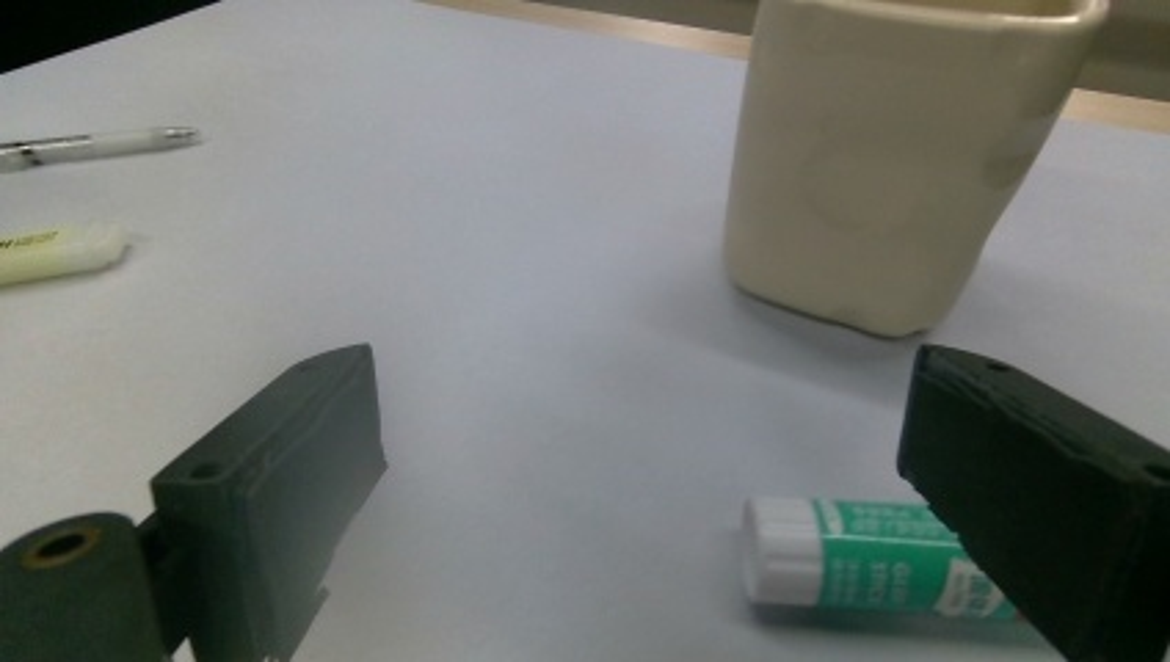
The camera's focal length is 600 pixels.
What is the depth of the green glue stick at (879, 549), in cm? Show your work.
True span ≈ 2.4 cm
Opposite edges: (877, 610), (882, 503)
Apparent span = √((882 − 877)² + (610 − 503)²) = 107 px
Depth = focal length × true span / apparent span = 600 × 2.4 / 107 = 13.5 cm
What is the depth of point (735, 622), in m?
0.149
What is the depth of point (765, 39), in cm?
16.9
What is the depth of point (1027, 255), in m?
0.242
